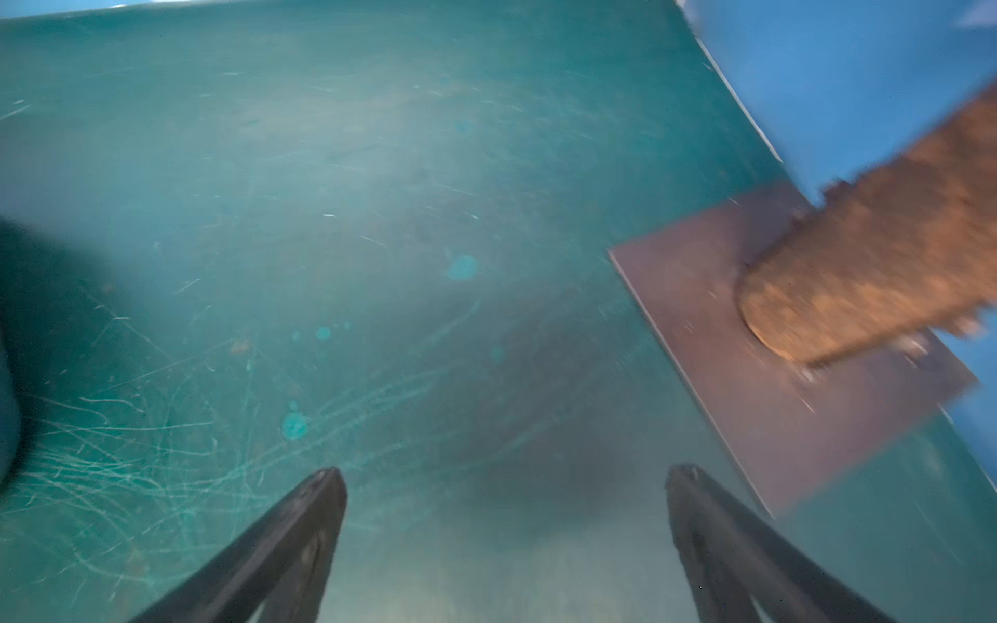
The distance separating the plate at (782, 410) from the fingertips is 7 inches.
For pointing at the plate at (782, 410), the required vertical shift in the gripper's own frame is down.
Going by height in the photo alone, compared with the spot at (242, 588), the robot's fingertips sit higher.
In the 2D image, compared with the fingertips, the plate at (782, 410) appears higher.
